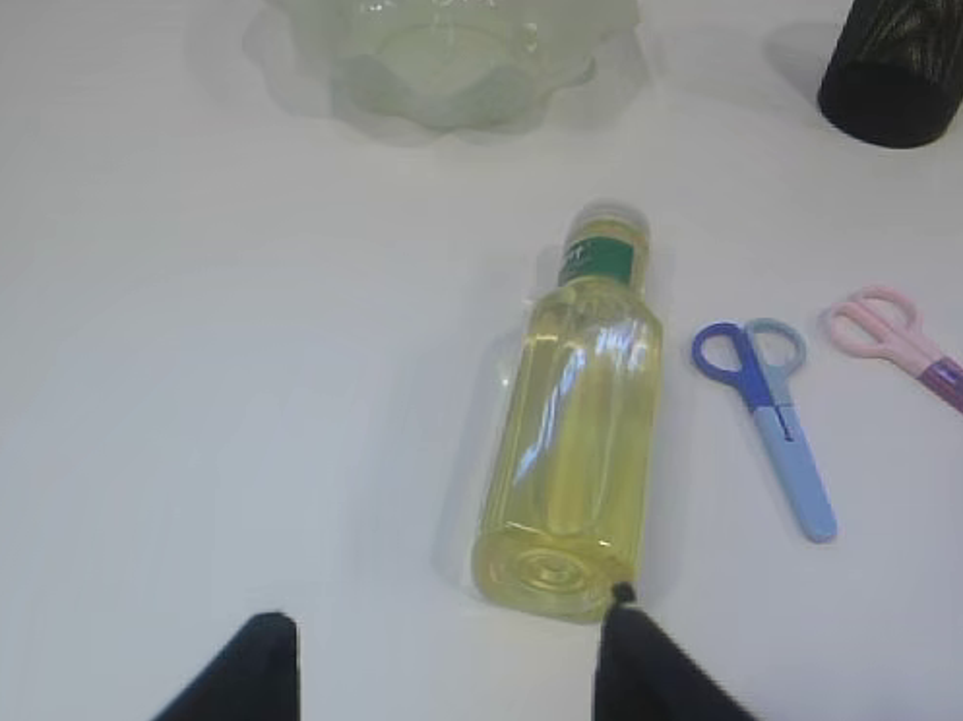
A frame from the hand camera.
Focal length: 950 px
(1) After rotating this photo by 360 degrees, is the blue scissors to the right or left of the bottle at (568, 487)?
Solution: Right
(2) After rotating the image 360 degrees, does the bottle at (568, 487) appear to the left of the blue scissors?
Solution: Yes
